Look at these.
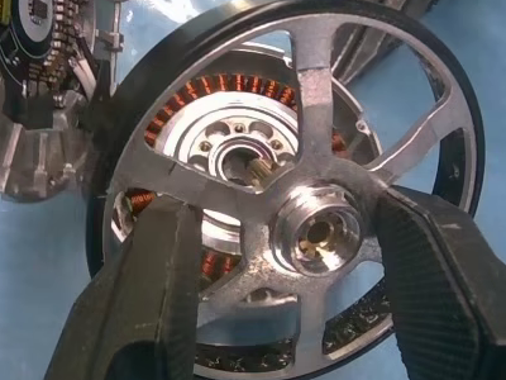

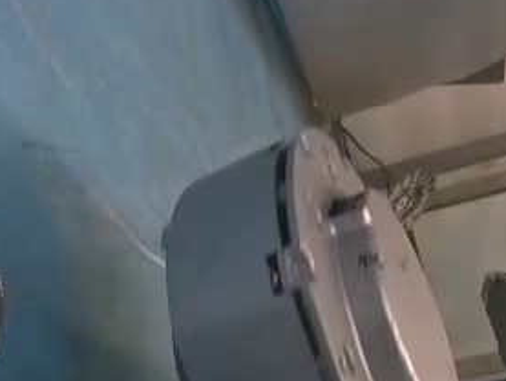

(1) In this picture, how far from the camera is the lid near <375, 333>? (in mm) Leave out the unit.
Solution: 126
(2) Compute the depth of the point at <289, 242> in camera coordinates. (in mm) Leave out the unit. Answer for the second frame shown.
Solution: 124
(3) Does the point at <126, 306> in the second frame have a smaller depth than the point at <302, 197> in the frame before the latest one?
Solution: nope
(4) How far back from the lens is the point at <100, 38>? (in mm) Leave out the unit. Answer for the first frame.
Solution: 142
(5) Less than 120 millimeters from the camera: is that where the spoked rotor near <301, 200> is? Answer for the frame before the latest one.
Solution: yep
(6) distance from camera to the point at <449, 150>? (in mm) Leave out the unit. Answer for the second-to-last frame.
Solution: 122
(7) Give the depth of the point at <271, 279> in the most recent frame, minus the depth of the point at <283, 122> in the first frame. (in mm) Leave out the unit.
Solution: -27
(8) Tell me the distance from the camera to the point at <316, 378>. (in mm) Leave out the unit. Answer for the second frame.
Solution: 117
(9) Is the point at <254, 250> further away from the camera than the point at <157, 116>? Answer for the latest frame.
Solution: nope
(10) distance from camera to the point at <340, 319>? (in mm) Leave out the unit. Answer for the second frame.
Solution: 124
